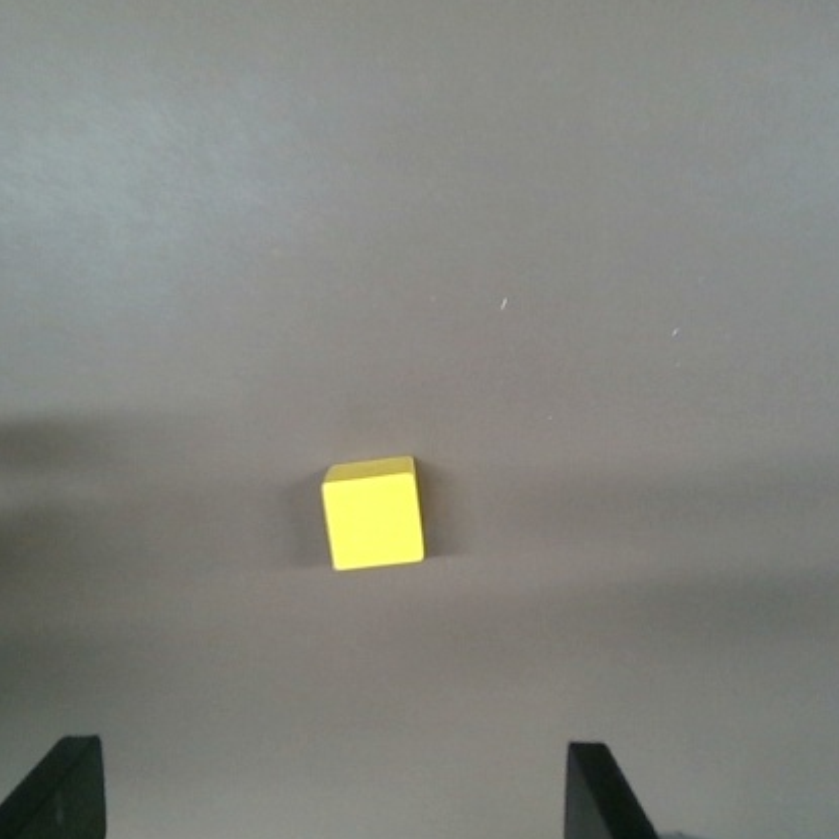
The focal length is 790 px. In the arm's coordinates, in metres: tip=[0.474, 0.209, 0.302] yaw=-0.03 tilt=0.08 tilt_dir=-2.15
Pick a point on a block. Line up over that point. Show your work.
Block: pixel (373, 514)
Where the gripper would land: (389, 498)
Offset right in the image ≈ -0.009 m
Offset up in the image ≈ -0.008 m
Image right, in the arm's axes = (cos(yaw), sin(yaw)) = (cos(-0.03), sin(-0.03)) = (1.000, -0.030)
Image up, in the arm's axes = (-sin(yaw), cos(yaw)) = (0.030, 1.000)
Move = offset right · image right + offset up · image up = -0.009 · (1.000, -0.030) + (-0.008) · (0.030, 1.000) = (-0.009, -0.008) m
Target = tip + move = (0.474, 0.209) + (-0.009, -0.008) = (0.465, 0.201) m
Distance to move = √((-0.009)² + (-0.008)²) = 0.012 m
Already lined up (within 0.02 m)? 0.012 < 0.02, so yes
